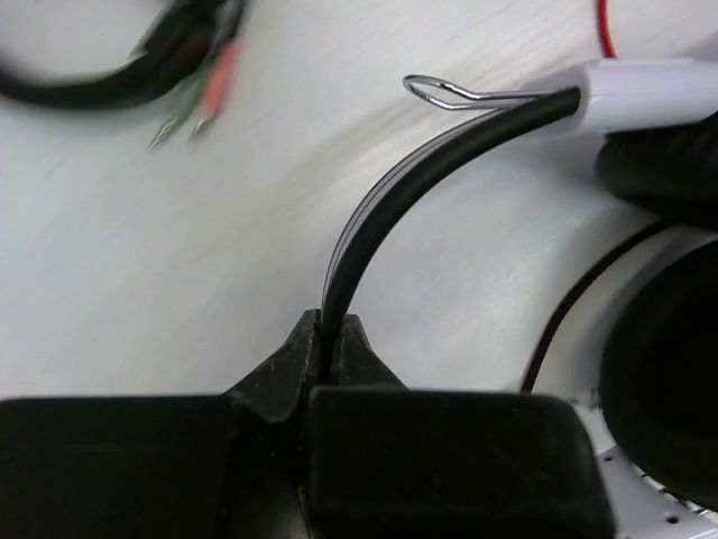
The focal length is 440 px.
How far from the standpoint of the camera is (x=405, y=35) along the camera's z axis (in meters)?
0.203

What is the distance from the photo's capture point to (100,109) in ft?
0.707

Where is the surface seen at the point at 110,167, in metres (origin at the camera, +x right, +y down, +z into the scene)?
(-0.126, -0.056, 0.230)

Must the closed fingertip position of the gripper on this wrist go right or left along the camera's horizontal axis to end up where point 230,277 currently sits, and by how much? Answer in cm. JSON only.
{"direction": "left", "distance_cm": 5.8}

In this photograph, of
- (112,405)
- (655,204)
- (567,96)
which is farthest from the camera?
(655,204)

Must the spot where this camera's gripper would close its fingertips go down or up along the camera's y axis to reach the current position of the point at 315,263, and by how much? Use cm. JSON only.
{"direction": "up", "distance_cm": 2.2}

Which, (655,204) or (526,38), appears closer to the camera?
(655,204)

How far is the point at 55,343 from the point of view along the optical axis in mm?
249

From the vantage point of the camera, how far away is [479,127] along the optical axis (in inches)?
4.55

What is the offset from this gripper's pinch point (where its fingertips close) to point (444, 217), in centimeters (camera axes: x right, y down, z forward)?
(5.1, -4.4, 6.4)

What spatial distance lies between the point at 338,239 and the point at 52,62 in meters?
0.173

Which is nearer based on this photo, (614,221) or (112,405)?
(112,405)

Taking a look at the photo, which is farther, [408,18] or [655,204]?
[408,18]

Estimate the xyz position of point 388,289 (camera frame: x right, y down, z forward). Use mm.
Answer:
(19, 8, 222)

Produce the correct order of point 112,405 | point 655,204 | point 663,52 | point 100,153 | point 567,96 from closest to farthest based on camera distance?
1. point 112,405
2. point 567,96
3. point 655,204
4. point 663,52
5. point 100,153

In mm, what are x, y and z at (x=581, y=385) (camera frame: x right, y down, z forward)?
(115, 56, 217)

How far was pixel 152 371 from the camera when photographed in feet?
0.802

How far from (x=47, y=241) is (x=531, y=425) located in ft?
0.907

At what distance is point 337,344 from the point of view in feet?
0.379

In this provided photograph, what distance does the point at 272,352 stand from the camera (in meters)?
0.235

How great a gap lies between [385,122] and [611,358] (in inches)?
5.67

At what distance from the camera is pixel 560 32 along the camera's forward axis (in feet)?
0.641

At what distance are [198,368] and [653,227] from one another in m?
0.239

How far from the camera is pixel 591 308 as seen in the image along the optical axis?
21.1 cm

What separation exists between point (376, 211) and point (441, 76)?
120 mm

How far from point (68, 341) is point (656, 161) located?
28.7 centimetres

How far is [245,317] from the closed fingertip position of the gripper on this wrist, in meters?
0.098
